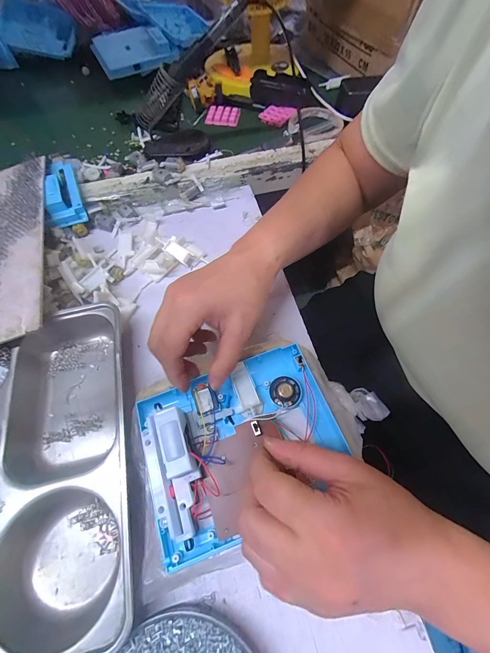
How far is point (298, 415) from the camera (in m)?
0.224
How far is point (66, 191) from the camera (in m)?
0.388
